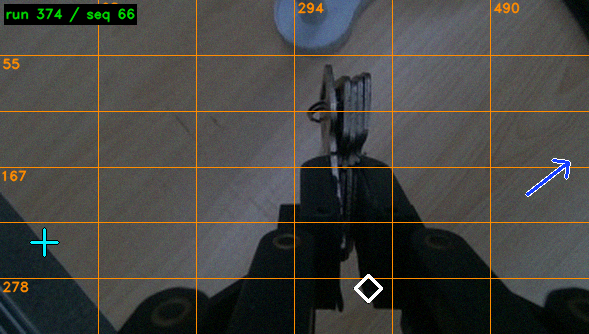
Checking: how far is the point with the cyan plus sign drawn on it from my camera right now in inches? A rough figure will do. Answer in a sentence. It's roughly 11 inches from the lens.
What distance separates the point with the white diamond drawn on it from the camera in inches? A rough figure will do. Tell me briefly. 3 inches from the camera.
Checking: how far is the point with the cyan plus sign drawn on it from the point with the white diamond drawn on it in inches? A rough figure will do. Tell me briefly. Approximately 12 inches.
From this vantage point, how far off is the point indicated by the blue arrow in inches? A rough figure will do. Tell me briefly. 9 inches.
